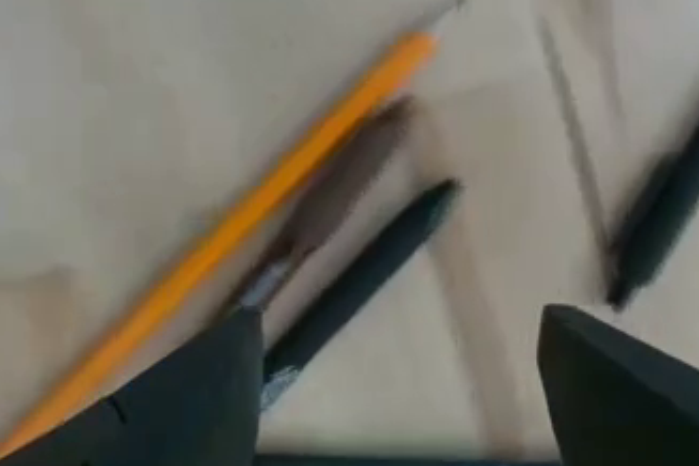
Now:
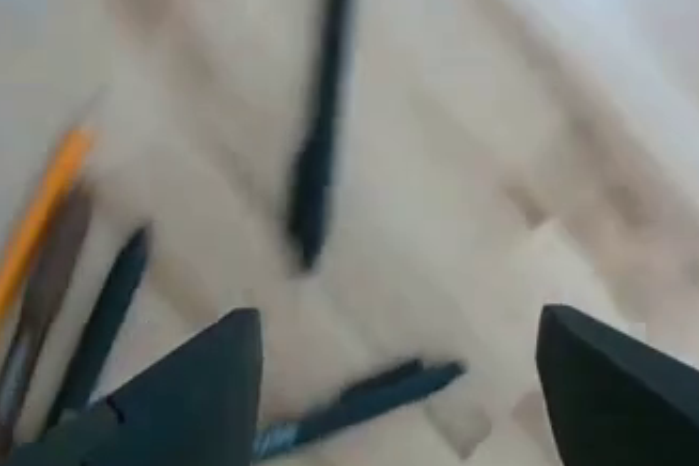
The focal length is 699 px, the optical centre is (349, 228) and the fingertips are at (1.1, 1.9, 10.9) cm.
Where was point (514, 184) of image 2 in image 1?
out of view
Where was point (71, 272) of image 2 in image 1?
[355, 203]
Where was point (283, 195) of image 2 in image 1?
[622, 203]
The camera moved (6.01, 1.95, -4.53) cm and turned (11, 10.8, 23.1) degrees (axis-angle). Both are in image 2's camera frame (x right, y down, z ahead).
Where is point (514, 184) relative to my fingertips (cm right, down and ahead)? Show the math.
Same point in image 1: out of view, so can't triangulate
Depth ≈ 26.9 cm
Right of the camera = (x - centre x) × depth / focal length = (514 - 349) × 26.9 / 699 = 6.3 cm
Down from the camera = (y - centre y) × depth / focal length = (184 - 228) × 26.9 / 699 = -1.7 cm
Offset = (right, down, depth) - fingertips = (6.3, -1.7, 26.9) - (1.1, 1.9, 10.9) = (5.2, -3.6, 16.0) cm
Between the fingers? no
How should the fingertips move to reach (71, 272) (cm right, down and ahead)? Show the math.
Same point in image 1: (355, 203)
Lens distortion: small
With the camera's turn undone = (355, 203) rotated by (-11, -10.8, -23.1) degrees = (241, 362)
Shift in x = 241 - 71 = 170 px
Pixels from centre = 241 - 349 = -108 px
Depth = (focal length × move right - pixels from centre × move ahead) / shift = (699 × 6.01 - (-108) × (-4.53)) / 170 = (4200.99 - 489.24) / 170 = 3711.75 / 170 = 21.8 cm
Right of the camera = (x - centre x) × depth / focal length = (71 - 349) × 21.8 / 699 = -8.7 cm
Down from the camera = (y - centre y) × depth / focal length = (272 - 228) × 21.8 / 699 = 1.4 cm
Offset = (right, down, depth) - fingertips = (-8.7, 1.4, 21.8) - (1.1, 1.9, 10.9) = (-9.8, -0.5, 10.9) cm
Between the fingers? no
